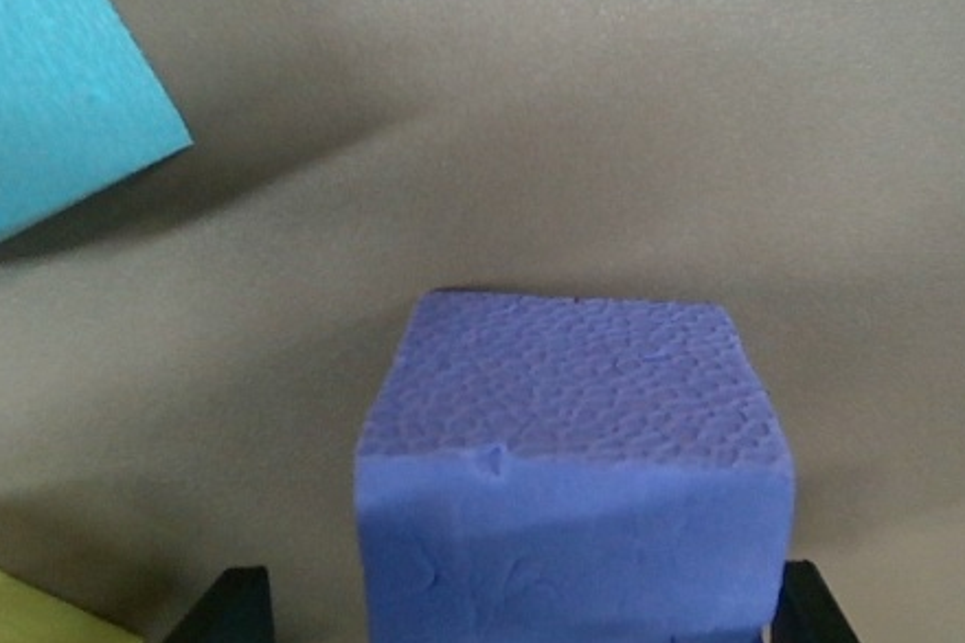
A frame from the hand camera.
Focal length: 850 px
You're looking through the wrist camera. How would you move to aim straight at the purple block (inches)? A rough figure will do. Right 0 inches and up 1 inch
From this vantage point, how far off is the purple block (inches)? A rough figure will do. Around 5 inches
